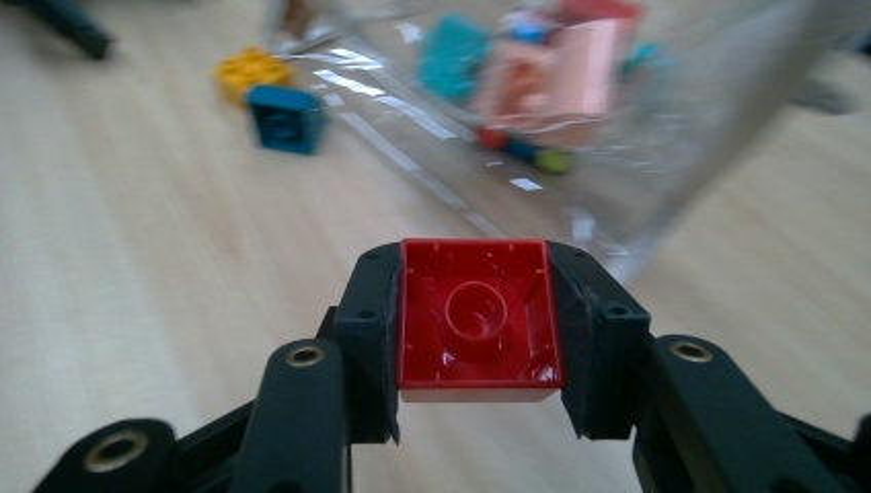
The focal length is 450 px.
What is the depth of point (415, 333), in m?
0.090
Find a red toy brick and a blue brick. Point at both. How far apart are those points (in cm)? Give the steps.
Red toy brick: at (479, 342), depth ≈ 8.6 cm
Blue brick: at (288, 111), depth ≈ 22.2 cm
Gap in the image plane ≈ 11.8 cm
Depth gap = 22.2 - 8.6 = 13.6 cm
Straight-line distance = √(gap in the image plane² + depth gap²) = √(11.8² + 13.6²) = 18.0 cm
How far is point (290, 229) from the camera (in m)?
0.212
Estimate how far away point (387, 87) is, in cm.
27.9
